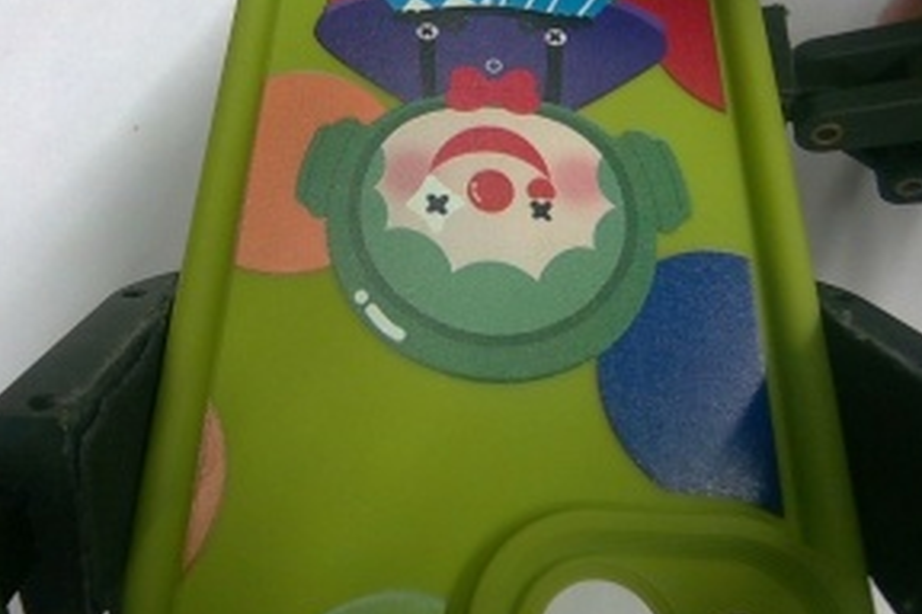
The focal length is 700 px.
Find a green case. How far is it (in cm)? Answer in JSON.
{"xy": [494, 417], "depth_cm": 7.1}
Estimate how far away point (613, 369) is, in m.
0.072
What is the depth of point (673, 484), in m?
0.068
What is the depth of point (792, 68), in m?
0.119
